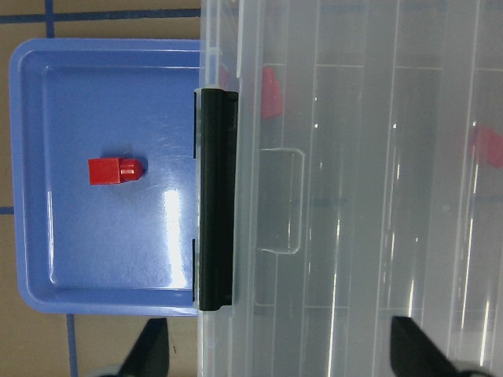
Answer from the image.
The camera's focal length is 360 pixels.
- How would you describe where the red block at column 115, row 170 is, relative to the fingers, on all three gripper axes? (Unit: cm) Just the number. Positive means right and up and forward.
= (-17.7, 5.1, 27.9)
